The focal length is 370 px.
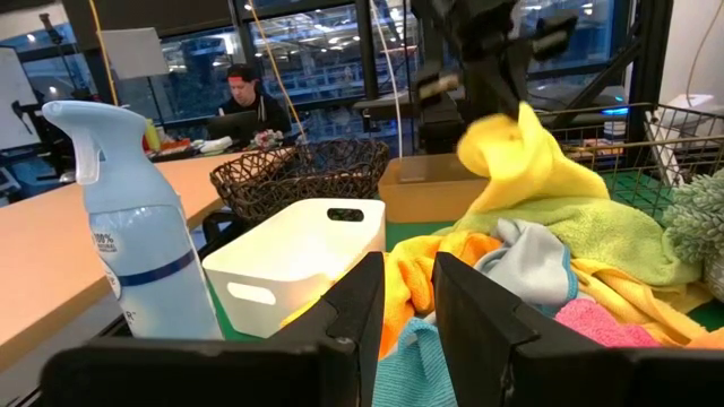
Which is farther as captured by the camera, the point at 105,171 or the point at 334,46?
the point at 334,46

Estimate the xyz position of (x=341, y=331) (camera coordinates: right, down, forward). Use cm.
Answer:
(-0.4, 2.1, 6.1)

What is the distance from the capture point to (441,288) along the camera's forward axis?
93mm

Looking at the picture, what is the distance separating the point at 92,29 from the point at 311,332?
14.752ft

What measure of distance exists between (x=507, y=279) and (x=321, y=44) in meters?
3.51

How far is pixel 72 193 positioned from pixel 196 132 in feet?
8.85

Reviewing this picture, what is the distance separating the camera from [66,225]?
0.78m

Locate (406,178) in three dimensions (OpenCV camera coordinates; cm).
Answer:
(8.4, -5.9, 74.8)

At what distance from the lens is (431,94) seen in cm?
39.6

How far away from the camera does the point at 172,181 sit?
1.05 meters

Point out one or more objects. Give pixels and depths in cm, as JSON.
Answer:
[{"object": "blue spray bottle", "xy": [130, 239], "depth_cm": 23.7}]

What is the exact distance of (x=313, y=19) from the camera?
333.3 cm

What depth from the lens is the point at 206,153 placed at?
7.080ft

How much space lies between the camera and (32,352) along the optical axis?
0.41m

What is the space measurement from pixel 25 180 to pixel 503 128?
4.69 metres

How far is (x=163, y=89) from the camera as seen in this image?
3541mm

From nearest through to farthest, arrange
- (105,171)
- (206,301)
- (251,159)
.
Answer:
(105,171) → (206,301) → (251,159)

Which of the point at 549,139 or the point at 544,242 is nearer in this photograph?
the point at 544,242
